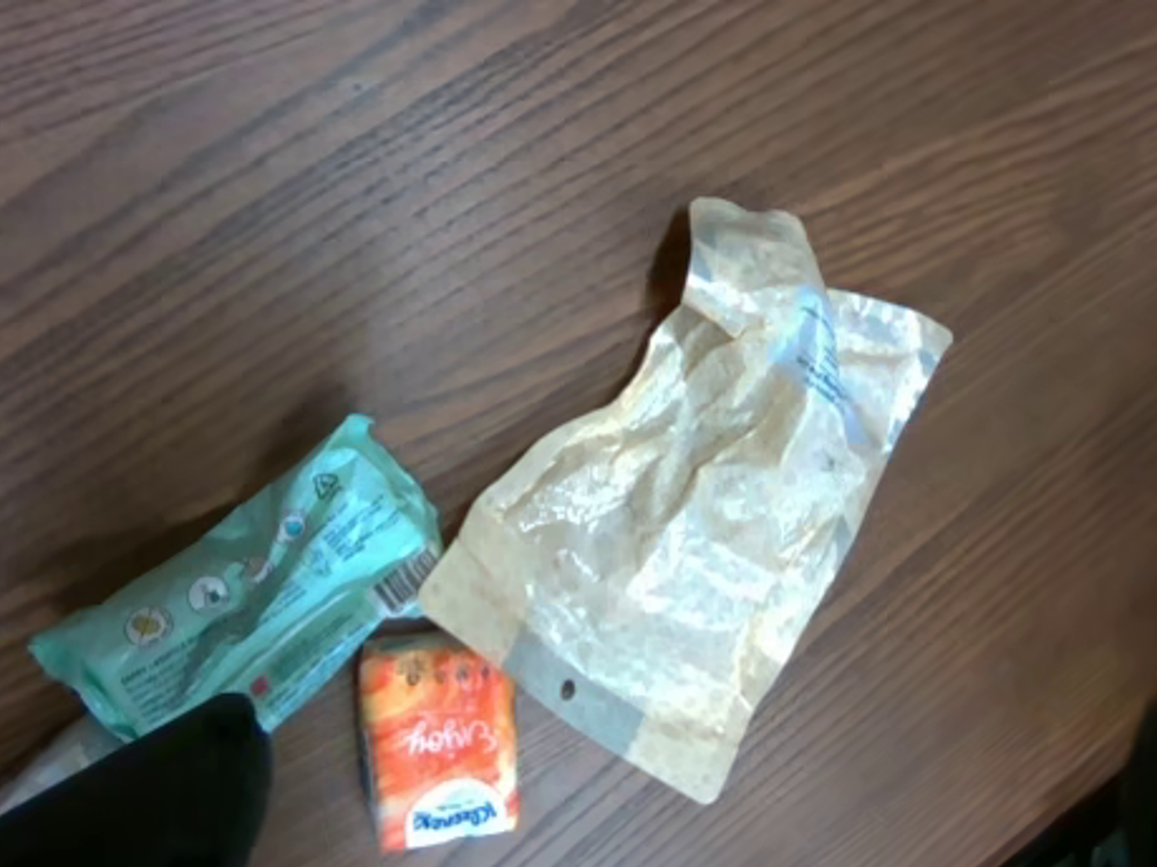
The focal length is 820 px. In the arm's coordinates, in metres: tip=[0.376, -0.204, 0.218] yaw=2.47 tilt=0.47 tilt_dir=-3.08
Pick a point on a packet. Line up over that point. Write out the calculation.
Packet: at (631, 578)
Where the gripper would land: (430, 462)
Gap right in the picture ≈ 0.068 m
Gap up in the picture ≈ -0.042 m
Picture right, in the arm's axes = (cos(yaw), sin(yaw)) = (cos(2.47), sin(2.47)) = (-0.783, 0.622)
Picture up, in the arm's axes = (-sin(yaw), cos(yaw)) = (-0.622, -0.783)
Move = gap right · picture right + gap up · picture up = 0.068 · (-0.783, 0.622) + (-0.042) · (-0.622, -0.783) = (-0.027, 0.075) m
Target = tip + move = (0.376, -0.204) + (-0.027, 0.075) = (0.349, -0.129) m
Length of the move = √((-0.027)² + 0.075²) = 0.080 m
Lined up to begin with (within 0.02 m)? 0.080 ≥ 0.02, so no
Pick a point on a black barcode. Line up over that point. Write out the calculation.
Black barcode: at (402, 583)
Where the gripper would land: (430, 462)
Gap right in the picture ≈ -0.014 m
Gap up in the picture ≈ -0.037 m
Picture right, in the arm's axes = (cos(yaw), sin(yaw)) = (cos(2.47), sin(2.47)) = (-0.783, 0.622)
Picture up, in the arm's axes = (-sin(yaw), cos(yaw)) = (-0.622, -0.783)
Move = gap right · picture right + gap up · picture up = -0.014 · (-0.783, 0.622) + (-0.037) · (-0.622, -0.783) = (0.034, 0.020) m
Target = tip + move = (0.376, -0.204) + (0.034, 0.020) = (0.410, -0.184) m
Length of the move = √(0.034² + 0.020²) = 0.039 m
Lined up to begin with (within 0.02 m)? 0.039 ≥ 0.02, so no
